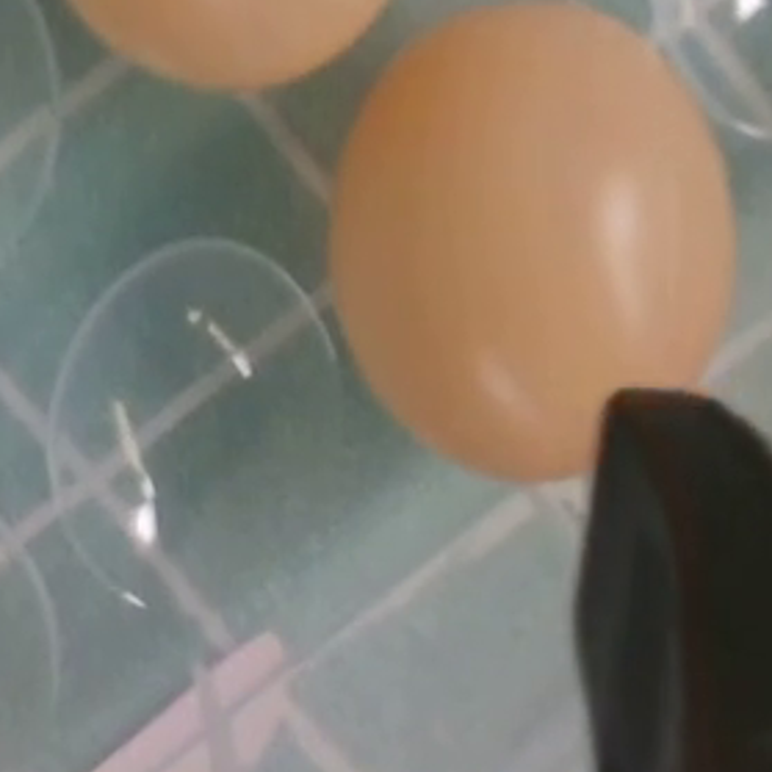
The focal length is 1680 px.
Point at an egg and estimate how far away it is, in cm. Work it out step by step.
Location: (535, 219)
Opposite edges: (359, 369), (692, 103)
Apparent span = √((692 − 359)² + (369 − 103)²) = 426 px
Real span ≈ 4.5 cm
Depth = focal length × real span ÷ apparent span = 1680 × 4.5 ÷ 426 = 17.7 cm
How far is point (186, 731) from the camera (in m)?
0.22
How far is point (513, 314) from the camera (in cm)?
17.0
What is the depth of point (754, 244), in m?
0.21
